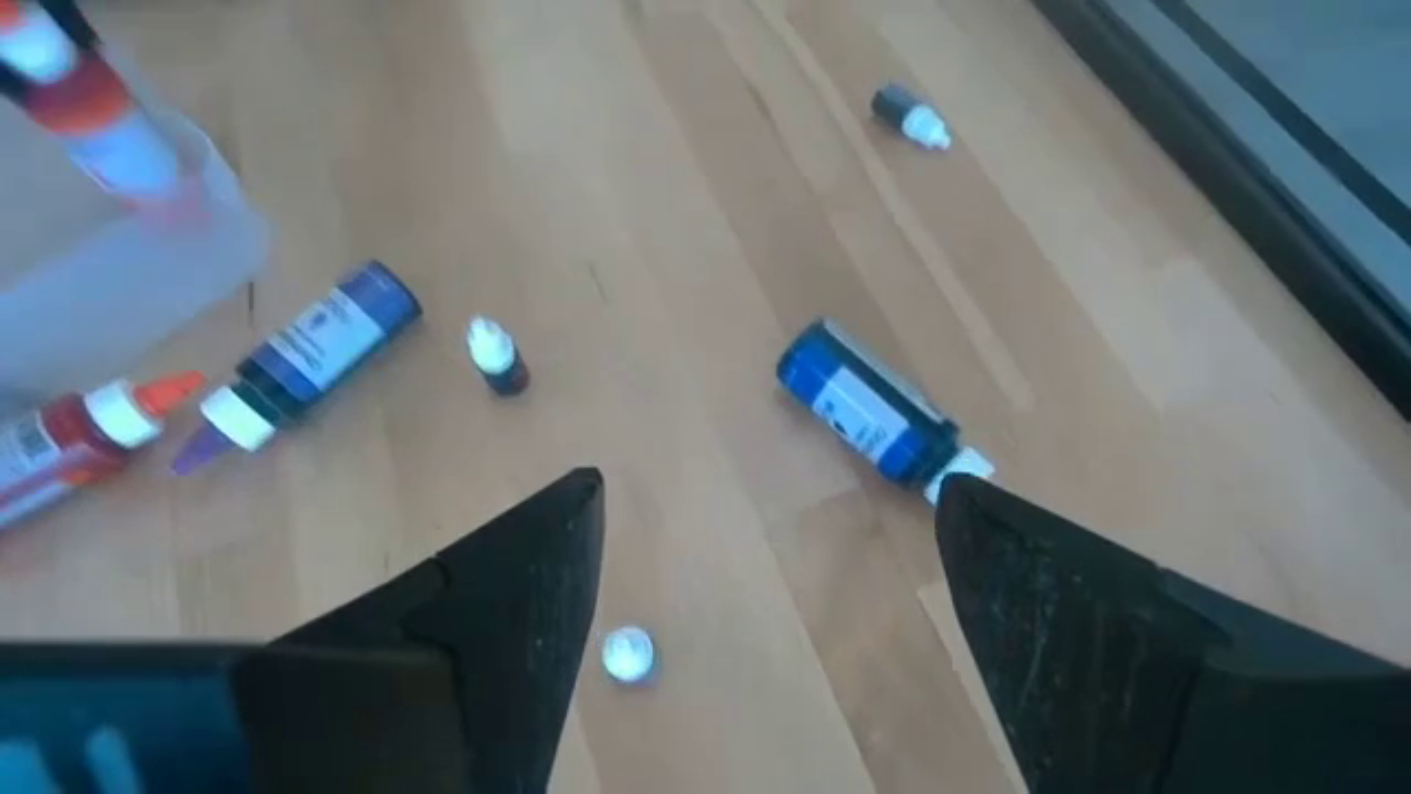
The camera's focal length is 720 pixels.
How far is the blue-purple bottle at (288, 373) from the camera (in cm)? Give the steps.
Actual span ≈ 12.1 cm
Opposite edges: (176, 471), (398, 279)
Span in pixels = √((398 − 176)² + (471 − 279)²) = 294 px
Distance from the camera = focal length × actual span / span in pixels = 720 × 12.1 / 294 = 29.6 cm
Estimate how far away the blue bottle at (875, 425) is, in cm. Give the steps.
Actual span ≈ 3.3 cm
Opposite edges: (855, 448), (910, 387)
Span in pixels = √((910 − 855)² + (448 − 387)²) = 82 px
Distance from the camera = focal length × actual span / span in pixels = 720 × 3.3 / 82 = 29.0 cm
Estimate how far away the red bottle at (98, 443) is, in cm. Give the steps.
Actual span ≈ 3.6 cm
Opposite edges: (74, 394), (113, 474)
Span in pixels = √((113 − 74)² + (474 − 394)²) = 89 px
Distance from the camera = focal length × actual span / span in pixels = 720 × 3.6 / 89 = 29.1 cm
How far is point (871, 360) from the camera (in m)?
0.302
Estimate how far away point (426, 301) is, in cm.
35.4
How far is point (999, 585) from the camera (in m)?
0.087
